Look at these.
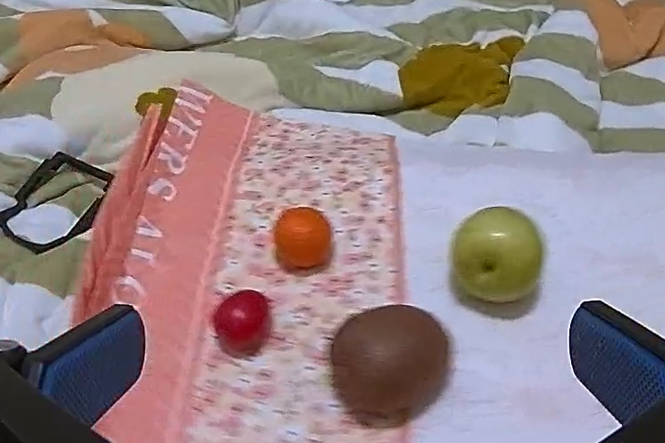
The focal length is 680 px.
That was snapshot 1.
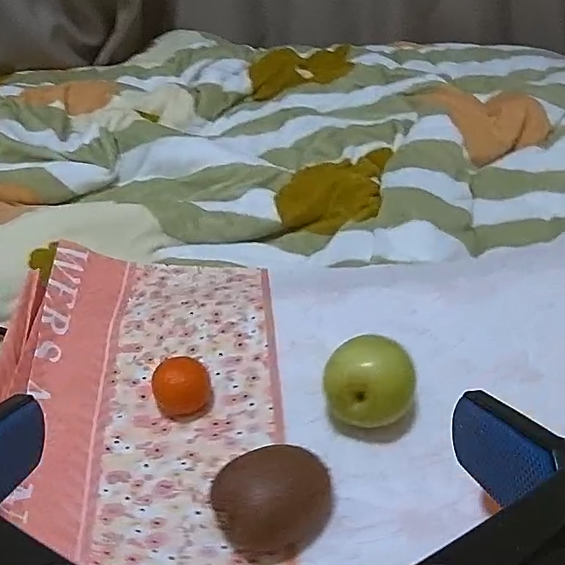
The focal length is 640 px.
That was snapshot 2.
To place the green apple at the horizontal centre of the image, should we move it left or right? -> left
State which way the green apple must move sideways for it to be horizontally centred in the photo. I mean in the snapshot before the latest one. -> left
